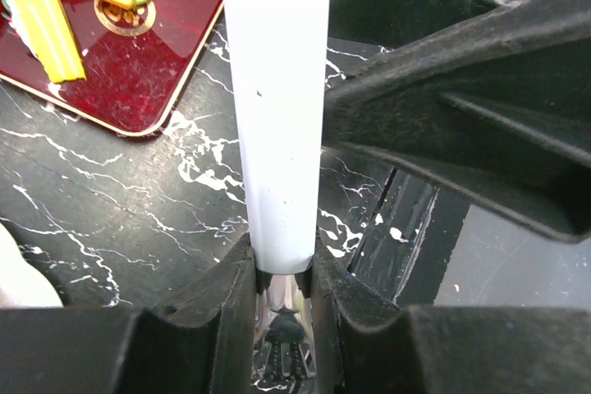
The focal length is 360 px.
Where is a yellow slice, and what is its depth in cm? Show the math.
Position in the image: (53, 45)
Edges: (30, 46), (70, 31)
Size in pixels = √((70 - 30)² + (46 - 31)²) = 43 px
Real size ≈ 3.5 cm
Depth = focal length · real size / size in pixels = 360 · 3.5 / 43 = 29.3 cm
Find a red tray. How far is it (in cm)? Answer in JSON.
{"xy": [140, 57], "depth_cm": 35.0}
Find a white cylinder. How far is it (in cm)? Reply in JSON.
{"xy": [275, 29], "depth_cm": 7.1}
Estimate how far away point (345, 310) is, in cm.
7.3
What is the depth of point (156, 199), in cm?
34.8
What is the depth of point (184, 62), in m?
0.363
